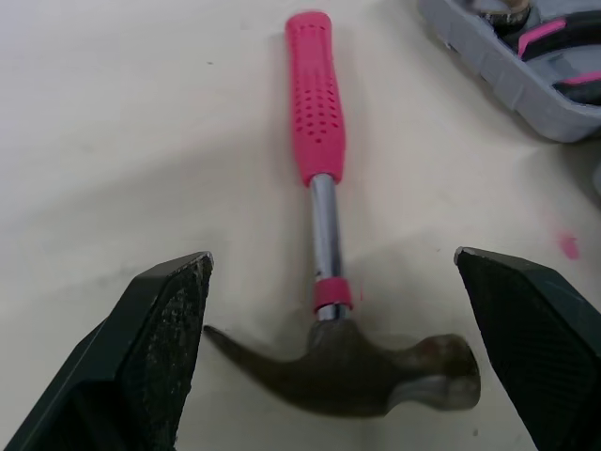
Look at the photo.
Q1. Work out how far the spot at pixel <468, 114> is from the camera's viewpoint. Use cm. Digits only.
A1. 15.9

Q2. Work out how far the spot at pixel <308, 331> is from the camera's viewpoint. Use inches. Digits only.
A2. 4.3

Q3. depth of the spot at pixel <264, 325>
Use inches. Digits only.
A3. 4.3

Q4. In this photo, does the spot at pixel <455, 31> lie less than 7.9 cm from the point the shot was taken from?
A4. no

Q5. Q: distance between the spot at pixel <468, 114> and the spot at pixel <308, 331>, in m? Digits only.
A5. 0.117

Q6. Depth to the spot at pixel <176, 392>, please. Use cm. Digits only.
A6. 7.3

